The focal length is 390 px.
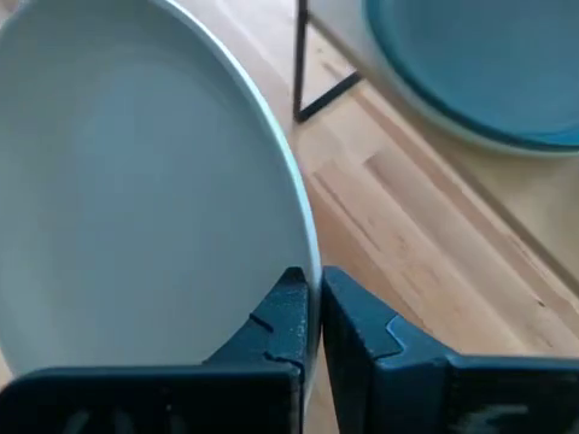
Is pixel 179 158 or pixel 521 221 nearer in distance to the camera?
pixel 179 158

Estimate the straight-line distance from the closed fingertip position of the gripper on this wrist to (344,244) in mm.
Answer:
271

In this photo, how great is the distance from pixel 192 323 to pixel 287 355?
97 millimetres

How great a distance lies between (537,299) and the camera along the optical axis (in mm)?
375

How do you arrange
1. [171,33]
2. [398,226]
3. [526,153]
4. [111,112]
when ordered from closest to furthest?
[171,33]
[111,112]
[526,153]
[398,226]

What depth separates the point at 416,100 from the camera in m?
0.217

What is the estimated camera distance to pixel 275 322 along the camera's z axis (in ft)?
0.235

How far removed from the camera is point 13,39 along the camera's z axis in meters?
0.143

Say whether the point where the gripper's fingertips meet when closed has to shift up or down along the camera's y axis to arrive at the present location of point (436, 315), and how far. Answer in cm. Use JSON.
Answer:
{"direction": "down", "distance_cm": 7.2}

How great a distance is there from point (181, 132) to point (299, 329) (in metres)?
0.091

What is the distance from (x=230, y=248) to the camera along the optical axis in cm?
13.3

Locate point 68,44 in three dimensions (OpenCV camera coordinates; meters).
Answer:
(-0.082, -0.064, 0.141)

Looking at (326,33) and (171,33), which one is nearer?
(171,33)

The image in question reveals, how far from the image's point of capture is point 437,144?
0.250 metres

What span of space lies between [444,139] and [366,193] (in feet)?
0.486

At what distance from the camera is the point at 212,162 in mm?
130

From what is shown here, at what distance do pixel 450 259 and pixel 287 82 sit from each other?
0.246m

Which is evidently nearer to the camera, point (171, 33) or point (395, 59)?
point (171, 33)

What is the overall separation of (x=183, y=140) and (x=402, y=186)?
302 mm

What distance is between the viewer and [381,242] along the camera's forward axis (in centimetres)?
37.9

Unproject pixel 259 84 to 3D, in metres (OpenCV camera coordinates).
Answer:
(-0.032, -0.142, 0.417)

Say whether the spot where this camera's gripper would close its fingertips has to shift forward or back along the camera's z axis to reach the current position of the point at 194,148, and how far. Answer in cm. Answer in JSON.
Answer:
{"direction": "forward", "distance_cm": 2.3}

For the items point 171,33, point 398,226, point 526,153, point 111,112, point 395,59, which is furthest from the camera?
point 398,226

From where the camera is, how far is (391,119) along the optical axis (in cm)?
41.6

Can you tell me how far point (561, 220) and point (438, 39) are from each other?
13.1cm

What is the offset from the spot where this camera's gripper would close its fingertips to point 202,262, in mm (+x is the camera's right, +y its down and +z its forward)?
(-39, -2, 33)

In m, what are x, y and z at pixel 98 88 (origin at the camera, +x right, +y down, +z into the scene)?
(-0.073, -0.049, 0.145)
